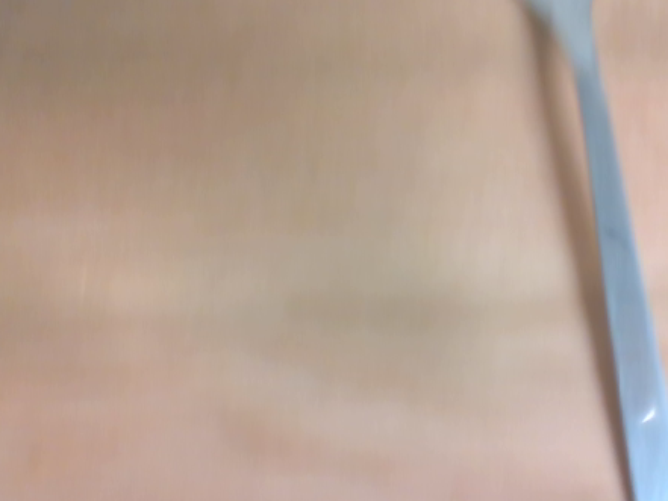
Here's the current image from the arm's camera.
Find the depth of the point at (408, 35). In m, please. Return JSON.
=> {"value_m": 0.235}
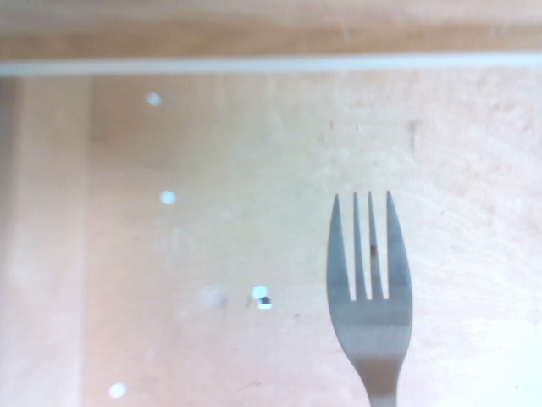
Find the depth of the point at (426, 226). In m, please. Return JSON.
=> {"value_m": 0.322}
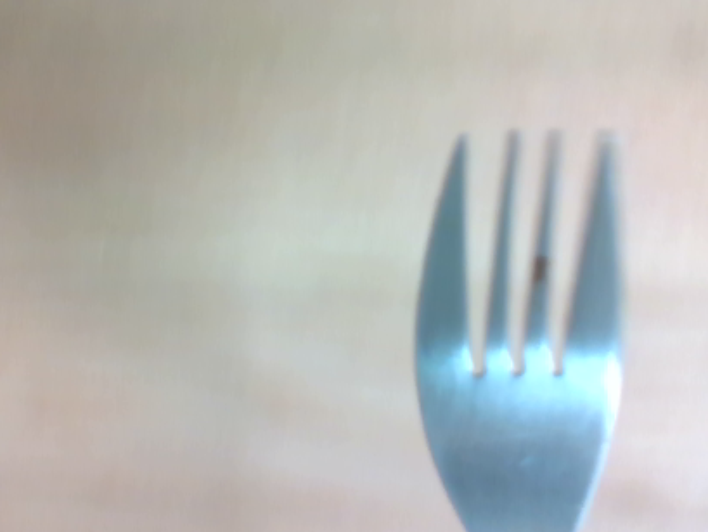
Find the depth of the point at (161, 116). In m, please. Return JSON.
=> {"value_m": 0.255}
